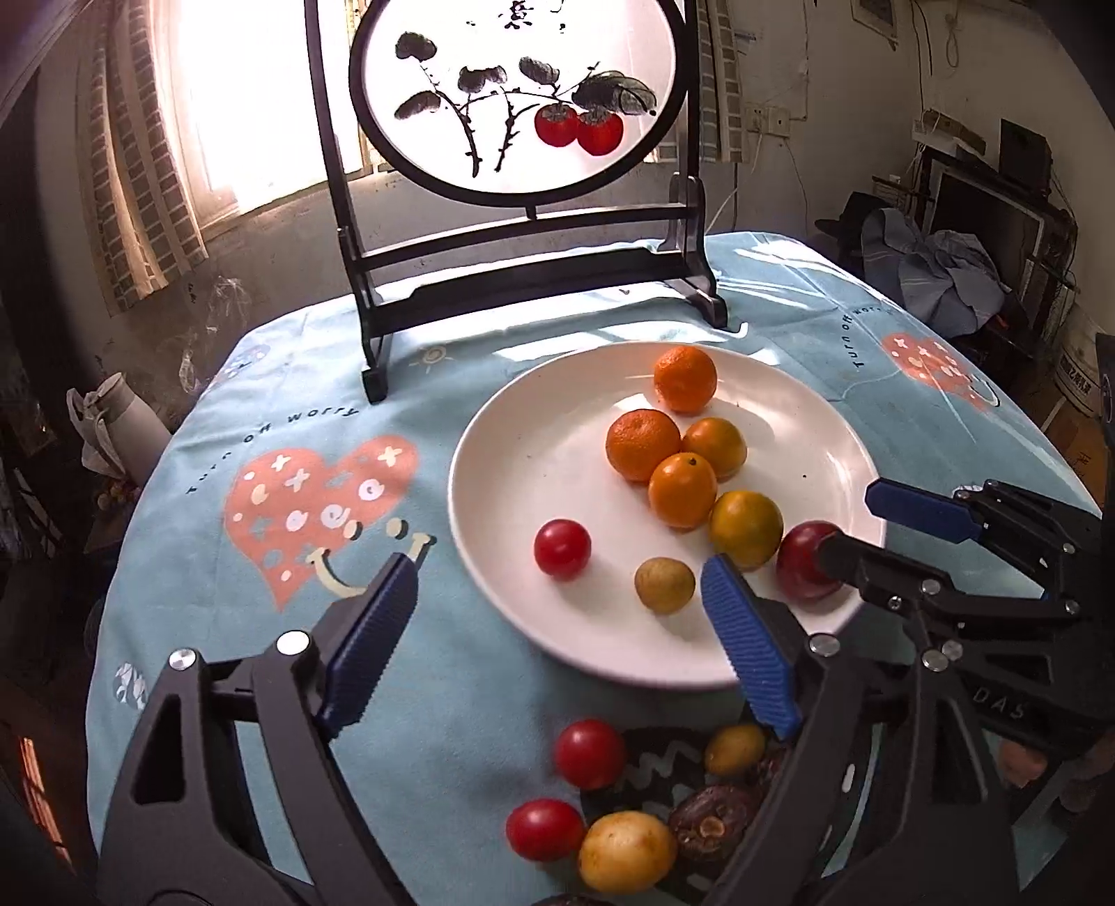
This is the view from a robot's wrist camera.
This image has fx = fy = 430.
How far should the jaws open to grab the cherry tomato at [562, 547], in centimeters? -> 2.9 cm
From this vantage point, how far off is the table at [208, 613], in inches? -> 7.3 in
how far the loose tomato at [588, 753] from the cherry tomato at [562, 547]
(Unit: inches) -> 3.8 in
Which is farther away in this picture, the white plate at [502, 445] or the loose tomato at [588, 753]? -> the white plate
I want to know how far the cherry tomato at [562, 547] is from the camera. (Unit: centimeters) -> 20.1 cm
